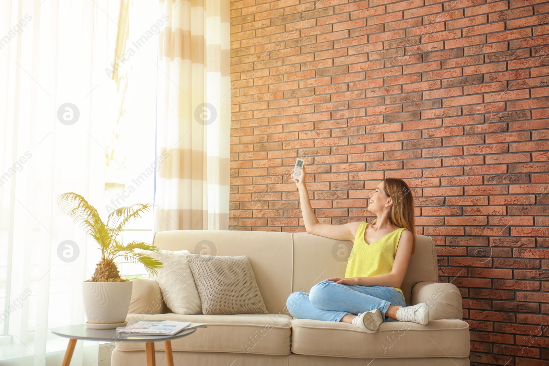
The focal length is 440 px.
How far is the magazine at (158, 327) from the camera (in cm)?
165.2
